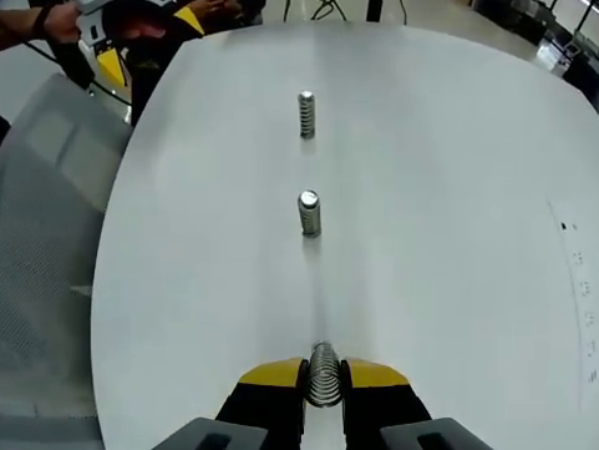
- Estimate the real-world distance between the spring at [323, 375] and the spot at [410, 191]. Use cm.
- 20.3 centimetres
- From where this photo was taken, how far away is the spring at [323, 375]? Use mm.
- 102 millimetres
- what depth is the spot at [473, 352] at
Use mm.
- 177 millimetres
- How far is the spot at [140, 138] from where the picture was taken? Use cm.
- 30.9 centimetres
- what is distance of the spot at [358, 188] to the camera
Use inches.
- 9.8 inches
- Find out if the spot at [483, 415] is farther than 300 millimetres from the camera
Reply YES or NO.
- NO
